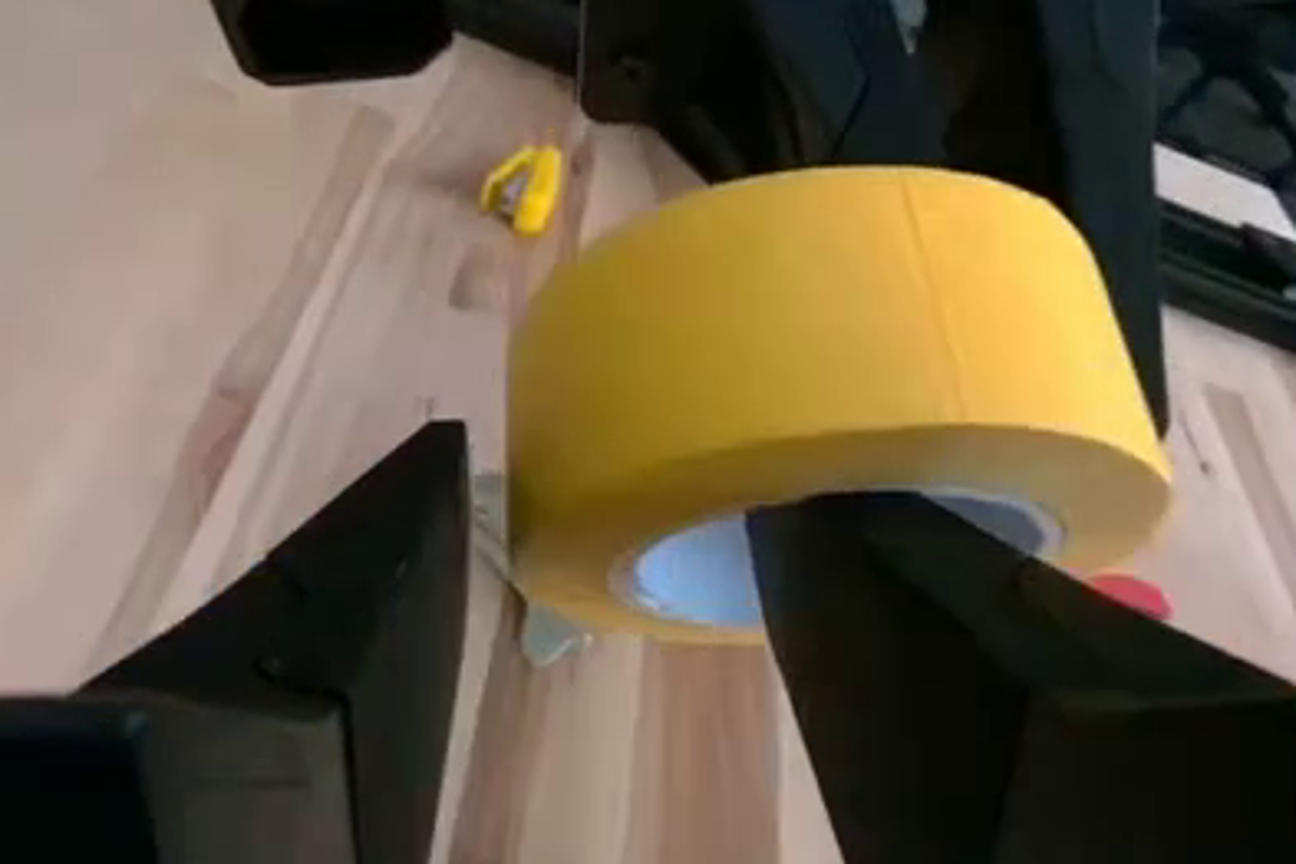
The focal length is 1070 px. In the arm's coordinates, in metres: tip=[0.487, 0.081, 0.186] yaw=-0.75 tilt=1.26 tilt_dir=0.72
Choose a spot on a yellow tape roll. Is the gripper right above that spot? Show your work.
Yellow tape roll: pixel (835, 331)
Where the gripper would land: (627, 460)
Gap right in the image ≈ 0.005 m
Gap up in the image ≈ -0.010 m (as if seen from straight overhead; perspective puts the point's pixel above the landing spot)
Image right, in the arm's axes = (cos(yaw), sin(yaw)) = (cos(-0.75), sin(-0.75)) = (0.732, -0.682)
Image up, in the arm's axes = (-sin(yaw), cos(yaw)) = (0.682, 0.732)
Move = gap right × image right + gap up × image up = 0.005 × (0.732, -0.682) + (-0.010) × (0.682, 0.732) = (-0.003, -0.011) m
Goal = tip + move = (0.487, 0.081) + (-0.003, -0.011) = (0.484, 0.070) m
Length of the move = √((-0.003)² + (-0.011)²) = 0.011 m
Lined up (within 0.02 m)? 0.011 < 0.02, so yes
